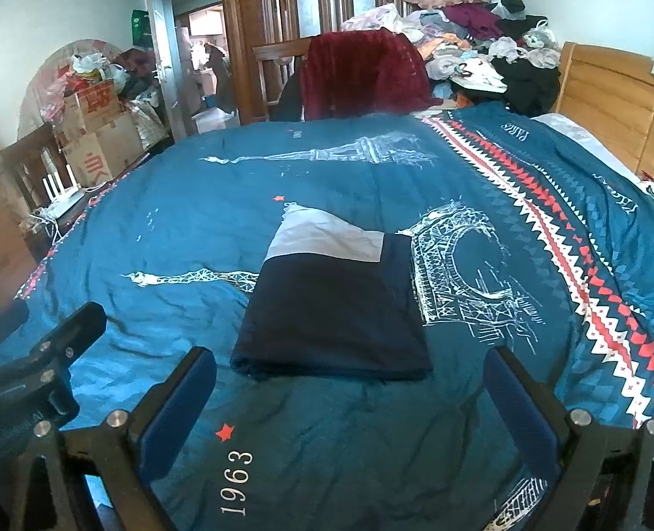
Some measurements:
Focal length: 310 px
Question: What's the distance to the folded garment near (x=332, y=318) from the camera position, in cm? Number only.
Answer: 43.1

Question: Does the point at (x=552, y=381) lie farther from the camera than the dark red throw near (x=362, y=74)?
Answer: no

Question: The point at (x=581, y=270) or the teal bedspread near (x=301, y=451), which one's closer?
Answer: teal bedspread near (x=301, y=451)

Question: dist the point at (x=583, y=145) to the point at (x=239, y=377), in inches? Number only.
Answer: 47.2

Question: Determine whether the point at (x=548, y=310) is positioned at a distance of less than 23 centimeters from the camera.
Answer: no

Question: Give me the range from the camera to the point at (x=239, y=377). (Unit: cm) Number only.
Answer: 39.3

